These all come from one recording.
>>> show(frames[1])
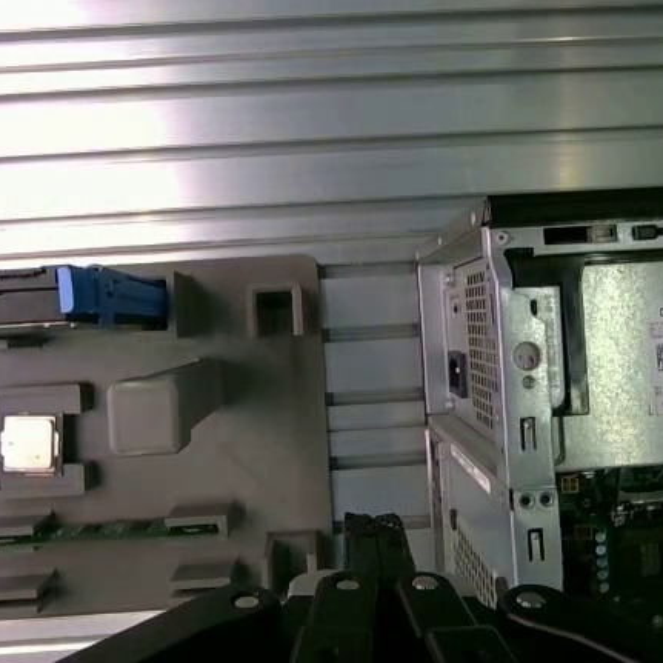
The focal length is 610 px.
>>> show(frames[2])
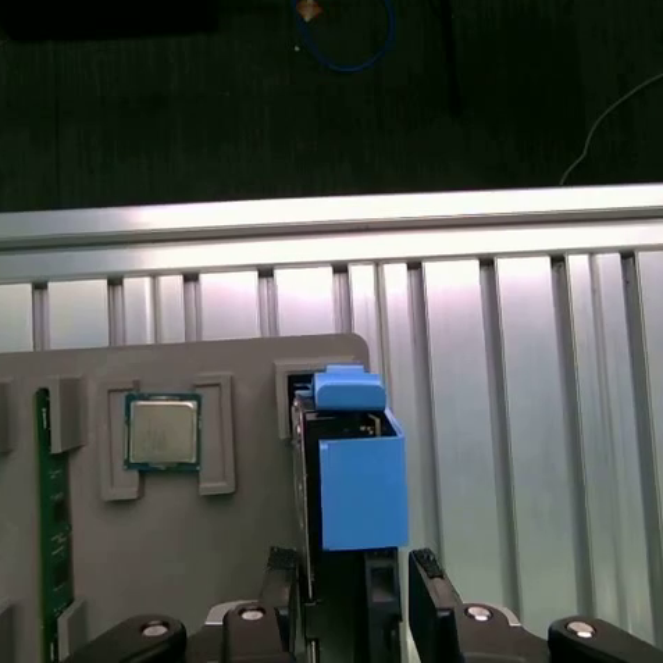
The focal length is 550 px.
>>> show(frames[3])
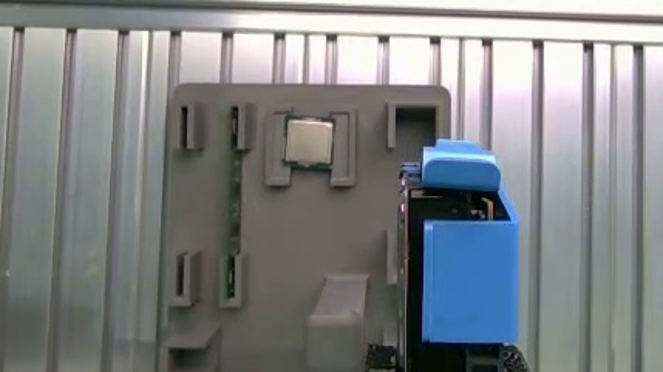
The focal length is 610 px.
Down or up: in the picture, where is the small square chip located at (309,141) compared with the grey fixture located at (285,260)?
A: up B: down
A
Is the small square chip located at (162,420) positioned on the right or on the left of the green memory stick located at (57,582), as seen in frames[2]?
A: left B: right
B
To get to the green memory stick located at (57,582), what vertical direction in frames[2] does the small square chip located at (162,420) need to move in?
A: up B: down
B
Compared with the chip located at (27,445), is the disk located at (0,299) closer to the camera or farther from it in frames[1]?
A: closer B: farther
A
